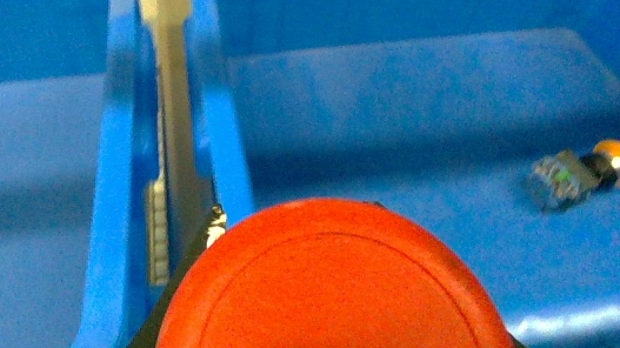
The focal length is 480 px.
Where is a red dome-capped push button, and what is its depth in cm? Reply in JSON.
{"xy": [322, 292], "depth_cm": 6.2}
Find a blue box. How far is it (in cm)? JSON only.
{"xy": [12, 95], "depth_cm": 43.4}
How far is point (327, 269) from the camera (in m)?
0.06
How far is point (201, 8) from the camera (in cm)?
28.1
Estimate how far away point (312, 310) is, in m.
0.06
